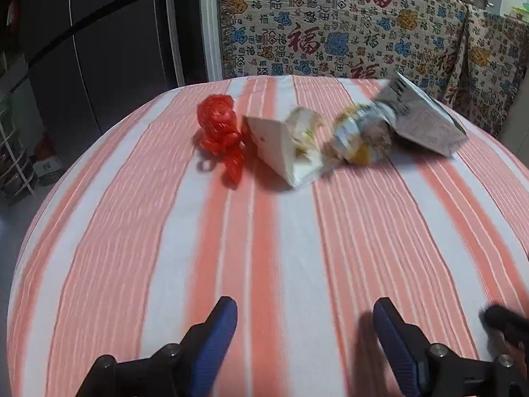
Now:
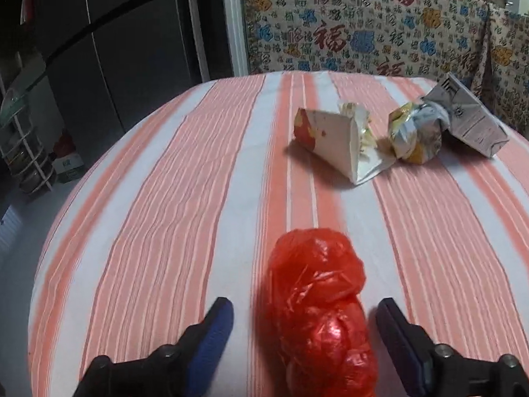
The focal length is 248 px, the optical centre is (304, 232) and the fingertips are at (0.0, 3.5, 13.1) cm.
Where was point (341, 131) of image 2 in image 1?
[275, 136]
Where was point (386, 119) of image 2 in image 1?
[332, 121]
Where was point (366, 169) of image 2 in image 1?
[305, 171]
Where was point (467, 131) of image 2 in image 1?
[414, 130]
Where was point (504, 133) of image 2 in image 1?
[462, 131]
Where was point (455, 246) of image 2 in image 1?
[392, 247]
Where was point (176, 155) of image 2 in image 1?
[137, 161]
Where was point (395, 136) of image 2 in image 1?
[335, 139]
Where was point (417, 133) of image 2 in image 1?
[361, 134]
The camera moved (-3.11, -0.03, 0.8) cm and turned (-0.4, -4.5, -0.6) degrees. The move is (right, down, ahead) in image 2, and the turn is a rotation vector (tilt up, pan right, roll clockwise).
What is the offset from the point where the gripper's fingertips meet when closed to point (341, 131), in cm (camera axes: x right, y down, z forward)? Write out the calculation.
In image 1: (275, 136)
Lens distortion: too large to triangulate
Estimated depth ≈ 15.7 cm
Right of the camera ≈ 2.5 cm
Down from the camera ≈ -6.8 cm
From the fingertips = (right, down, depth) - fingertips = (2.5, -6.8, 15.7) - (0.0, 3.5, 13.1) = (2.5, -10.3, 2.6) cm
If I closed now, would that point be between the fingertips? no
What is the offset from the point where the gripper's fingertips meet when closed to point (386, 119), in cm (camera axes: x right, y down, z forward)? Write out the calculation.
In image 1: (332, 121)
Lens distortion: too large to triangulate
Estimated depth ≈ 25.9 cm
Right of the camera ≈ 9.7 cm
Down from the camera ≈ -13.3 cm
From the fingertips = (right, down, depth) - fingertips = (9.7, -13.3, 25.9) - (0.0, 3.5, 13.1) = (9.7, -16.8, 12.8) cm
If I closed now, would that point be between the fingertips? no
